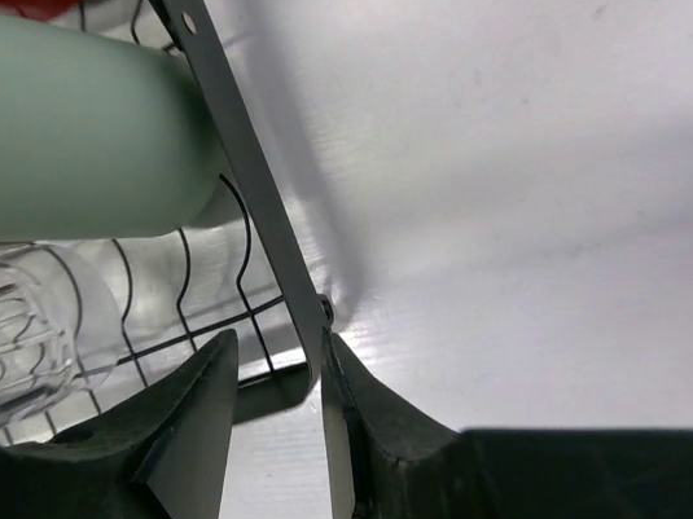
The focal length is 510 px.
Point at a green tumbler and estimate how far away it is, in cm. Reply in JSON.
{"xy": [21, 130], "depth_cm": 13.1}
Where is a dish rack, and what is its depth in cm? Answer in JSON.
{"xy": [197, 281], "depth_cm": 27.3}
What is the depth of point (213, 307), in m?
0.274
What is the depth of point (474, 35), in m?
0.219
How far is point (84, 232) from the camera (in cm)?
18.7
